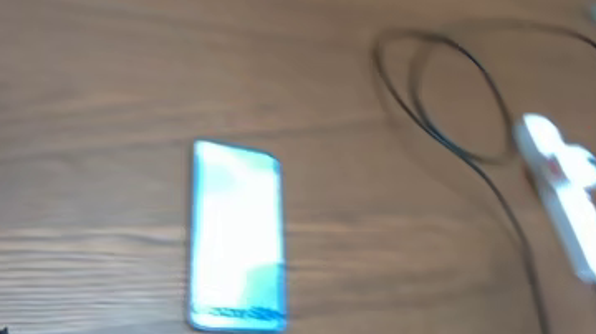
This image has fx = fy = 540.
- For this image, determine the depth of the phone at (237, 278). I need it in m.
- It's roughly 0.416 m from the lens.
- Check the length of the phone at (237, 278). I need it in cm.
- I make the phone at (237, 278) about 15.3 cm.
